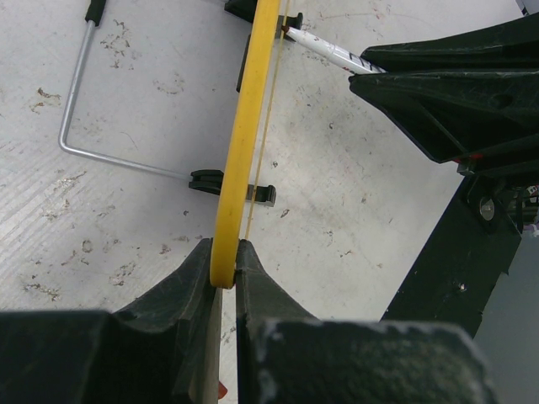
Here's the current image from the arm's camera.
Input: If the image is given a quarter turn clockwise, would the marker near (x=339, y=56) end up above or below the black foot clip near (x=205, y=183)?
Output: below
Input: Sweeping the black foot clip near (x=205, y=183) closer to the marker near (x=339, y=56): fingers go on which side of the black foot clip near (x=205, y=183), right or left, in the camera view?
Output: left
